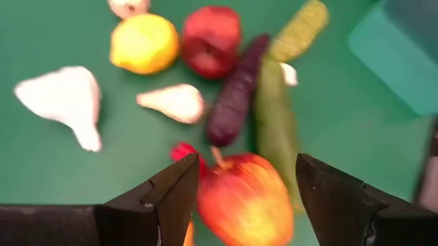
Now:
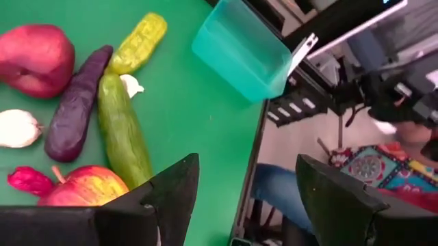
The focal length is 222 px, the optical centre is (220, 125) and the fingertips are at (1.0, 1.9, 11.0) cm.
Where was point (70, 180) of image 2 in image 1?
[236, 165]
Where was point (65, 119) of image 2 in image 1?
[229, 101]
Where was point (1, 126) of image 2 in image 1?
[177, 98]
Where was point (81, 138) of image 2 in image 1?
[240, 123]
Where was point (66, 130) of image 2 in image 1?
[229, 112]
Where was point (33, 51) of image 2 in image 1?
[217, 27]
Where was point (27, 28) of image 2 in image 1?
[210, 8]
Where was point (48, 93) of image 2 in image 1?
[218, 72]
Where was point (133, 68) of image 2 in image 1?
[292, 56]
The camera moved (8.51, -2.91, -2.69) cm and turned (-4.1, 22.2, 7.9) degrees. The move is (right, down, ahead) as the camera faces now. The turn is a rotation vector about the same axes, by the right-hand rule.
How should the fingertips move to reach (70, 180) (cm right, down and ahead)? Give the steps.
In image 1: (236, 165)
Lens distortion: small
Corrected for the turn = (236, 165) rotated by (4.1, -22.2, -7.9) degrees = (153, 154)
Shift in x = 153 − 70 = 83 px
Pixels from centre = 153 − 220 = -67 px
Depth = (focal length × move right − pixels from centre × move ahead) ÷ shift = (222 × 8.51 − (-67) × (-2.69)) ÷ 83 = (1889.22 − 180.23) ÷ 83 = 1708.99 ÷ 83 = 20.6 cm
Right of the camera ≈ -14.1 cm
Down from the camera ≈ 5.2 cm
From the fingertips = (right, down, depth) − fingertips = (-14.1, 5.2, 20.6) − (1.0, 1.9, 11.0) = (-15.1, 3.3, 9.6) cm
Is that point where the fingertips would close? no
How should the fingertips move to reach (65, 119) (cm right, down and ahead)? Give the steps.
In image 1: (229, 101)
Lens distortion: small
Corrected for the turn = (229, 101) rotated by (4.1, -22.2, -7.9) degrees = (135, 88)
Shift in x = 135 − 65 = 70 px
Pixels from centre = 135 − 220 = -85 px
Depth = (focal length × move right − pixels from centre × move ahead) ÷ shift = (222 × 8.51 − (-85) × (-2.69)) ÷ 70 = (1889.22 − 228.65) ÷ 70 = 1660.57 ÷ 70 = 23.7 cm
Right of the camera ≈ -16.8 cm
Down from the camera ≈ -0.6 cm
From the fingertips = (right, down, depth) − fingertips = (-16.8, -0.6, 23.7) − (1.0, 1.9, 11.0) = (-17.8, -2.5, 12.7) cm
Is that point where the fingertips would close? no
